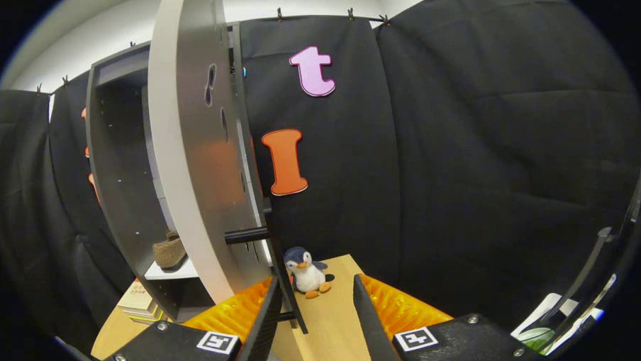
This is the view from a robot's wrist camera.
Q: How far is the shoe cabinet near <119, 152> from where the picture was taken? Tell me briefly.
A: The shoe cabinet near <119, 152> sits 0.421 m from the camera.
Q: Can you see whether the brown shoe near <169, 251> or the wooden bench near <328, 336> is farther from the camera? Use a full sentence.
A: Of the brown shoe near <169, 251> and the wooden bench near <328, 336>, the more remote from the camera is the wooden bench.
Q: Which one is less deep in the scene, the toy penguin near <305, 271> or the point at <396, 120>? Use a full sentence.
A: Comparing the toy penguin near <305, 271> and the point at <396, 120>, the smaller distance from the camera belongs to the toy penguin near <305, 271>.
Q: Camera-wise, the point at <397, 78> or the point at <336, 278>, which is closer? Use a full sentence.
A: When the point at <397, 78> and the point at <336, 278> are compared by distance to the camera, the closer is the point at <336, 278>.
